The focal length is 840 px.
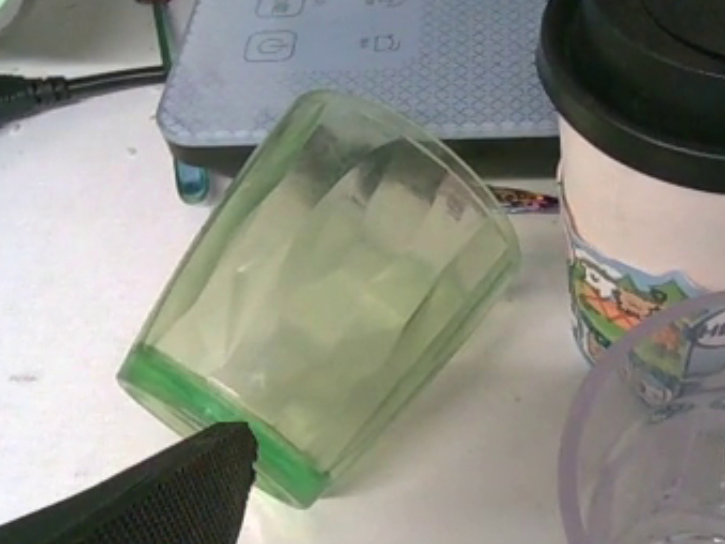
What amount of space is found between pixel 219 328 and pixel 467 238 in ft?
0.217

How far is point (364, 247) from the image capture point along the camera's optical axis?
0.701 feet

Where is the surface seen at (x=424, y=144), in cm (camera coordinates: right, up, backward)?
(1.6, 3.2, -21.9)

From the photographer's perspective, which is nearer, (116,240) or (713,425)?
(713,425)

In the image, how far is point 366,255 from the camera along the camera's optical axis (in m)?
0.213

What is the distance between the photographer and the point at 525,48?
0.287 metres

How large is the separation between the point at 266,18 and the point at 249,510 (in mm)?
176

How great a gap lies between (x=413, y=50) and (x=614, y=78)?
0.441 ft

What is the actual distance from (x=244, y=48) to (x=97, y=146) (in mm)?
88

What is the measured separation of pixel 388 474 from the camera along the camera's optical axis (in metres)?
0.244

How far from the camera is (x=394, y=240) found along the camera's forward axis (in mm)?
214

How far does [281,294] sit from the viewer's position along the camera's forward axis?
21.3 centimetres

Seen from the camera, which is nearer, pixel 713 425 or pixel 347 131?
pixel 713 425

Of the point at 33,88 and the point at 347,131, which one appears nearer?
the point at 347,131

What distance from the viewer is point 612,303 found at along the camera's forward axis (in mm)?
218

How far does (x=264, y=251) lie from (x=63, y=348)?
0.113 m

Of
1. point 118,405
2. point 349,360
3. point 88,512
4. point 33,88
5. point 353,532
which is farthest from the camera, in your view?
point 33,88

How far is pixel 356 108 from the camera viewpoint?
0.754 feet

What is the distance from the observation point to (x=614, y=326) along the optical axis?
0.225m

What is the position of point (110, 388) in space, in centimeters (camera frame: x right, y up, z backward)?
(-8.0, -3.8, -28.1)

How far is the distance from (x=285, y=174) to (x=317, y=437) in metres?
0.068

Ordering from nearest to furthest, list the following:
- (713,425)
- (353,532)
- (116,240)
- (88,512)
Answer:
1. (88,512)
2. (713,425)
3. (353,532)
4. (116,240)

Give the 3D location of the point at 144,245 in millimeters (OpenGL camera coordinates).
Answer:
(-78, 9, -321)
